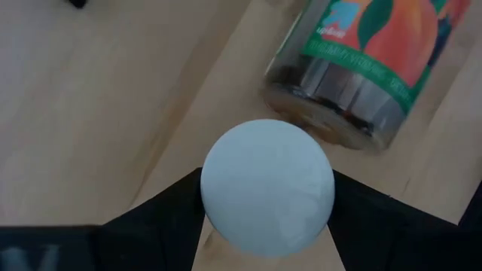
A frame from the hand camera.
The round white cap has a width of 5 centimetres.
